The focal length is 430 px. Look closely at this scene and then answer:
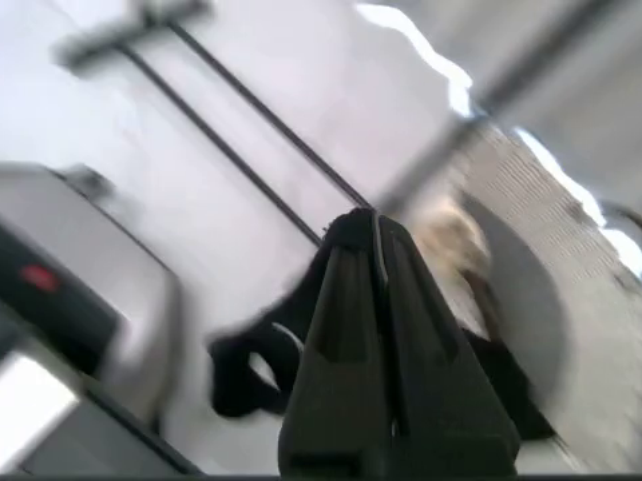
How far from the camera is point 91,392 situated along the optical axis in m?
0.346

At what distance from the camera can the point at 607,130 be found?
119.2cm

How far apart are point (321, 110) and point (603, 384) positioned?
0.892 meters

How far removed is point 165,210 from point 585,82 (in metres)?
1.109

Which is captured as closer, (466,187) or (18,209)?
(18,209)

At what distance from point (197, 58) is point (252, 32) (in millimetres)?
188

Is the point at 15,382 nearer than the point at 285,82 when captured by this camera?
Yes

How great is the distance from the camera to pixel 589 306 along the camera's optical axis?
0.753 metres

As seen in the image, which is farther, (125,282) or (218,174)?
(218,174)

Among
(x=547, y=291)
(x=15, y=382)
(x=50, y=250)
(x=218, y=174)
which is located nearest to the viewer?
(x=15, y=382)

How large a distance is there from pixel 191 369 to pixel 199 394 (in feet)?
0.168

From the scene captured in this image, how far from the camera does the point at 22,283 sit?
58.4 cm

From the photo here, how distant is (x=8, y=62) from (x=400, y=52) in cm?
102.7

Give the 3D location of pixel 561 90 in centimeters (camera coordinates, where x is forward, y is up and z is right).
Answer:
(115.7, 41.4, 65.9)

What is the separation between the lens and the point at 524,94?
4.105ft

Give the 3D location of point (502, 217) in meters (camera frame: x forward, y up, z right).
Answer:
(0.826, 0.046, 0.352)

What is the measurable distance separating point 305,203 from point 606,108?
2.867 feet

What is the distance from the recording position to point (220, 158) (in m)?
1.020

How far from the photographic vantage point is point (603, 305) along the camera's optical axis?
28.58 inches

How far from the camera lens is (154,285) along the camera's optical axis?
0.634m

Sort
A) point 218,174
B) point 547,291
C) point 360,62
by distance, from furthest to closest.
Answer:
1. point 360,62
2. point 218,174
3. point 547,291

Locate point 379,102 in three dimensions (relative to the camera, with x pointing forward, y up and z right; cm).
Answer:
(124.8, 40.3, 16.9)

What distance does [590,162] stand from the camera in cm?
129.4
